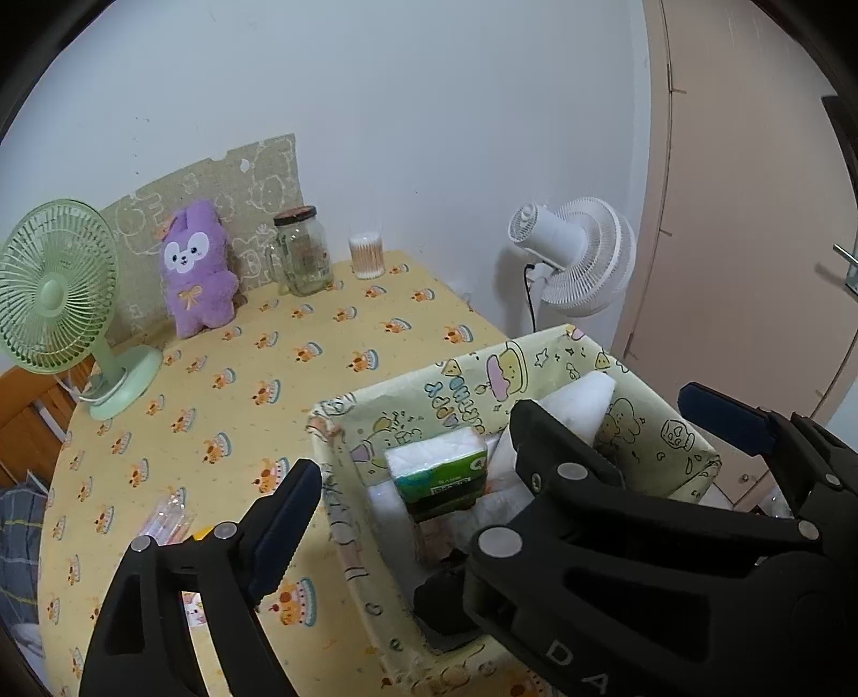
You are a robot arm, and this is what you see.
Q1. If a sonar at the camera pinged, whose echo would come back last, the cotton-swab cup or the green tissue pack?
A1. The cotton-swab cup

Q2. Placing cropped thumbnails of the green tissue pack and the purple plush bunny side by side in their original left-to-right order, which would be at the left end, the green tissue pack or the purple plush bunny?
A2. The purple plush bunny

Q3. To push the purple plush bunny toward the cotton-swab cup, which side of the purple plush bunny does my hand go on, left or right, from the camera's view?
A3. Left

